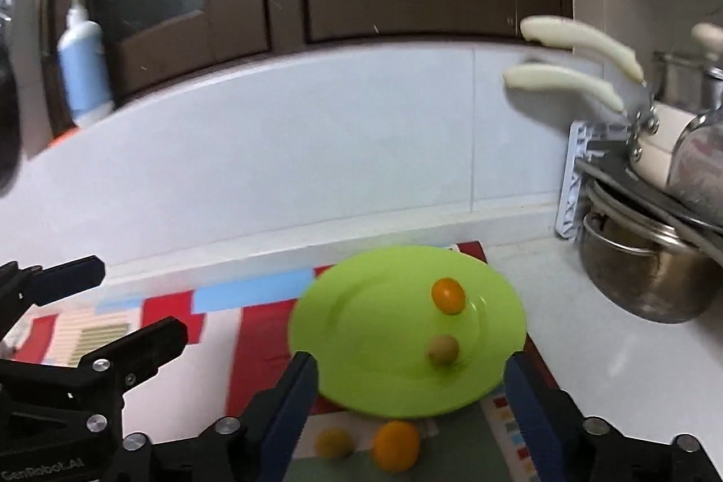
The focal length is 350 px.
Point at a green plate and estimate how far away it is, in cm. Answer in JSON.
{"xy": [366, 318], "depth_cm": 34.0}
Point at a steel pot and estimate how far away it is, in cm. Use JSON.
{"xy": [636, 257], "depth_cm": 29.5}
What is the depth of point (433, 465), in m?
0.217
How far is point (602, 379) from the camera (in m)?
0.265
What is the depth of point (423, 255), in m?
0.397
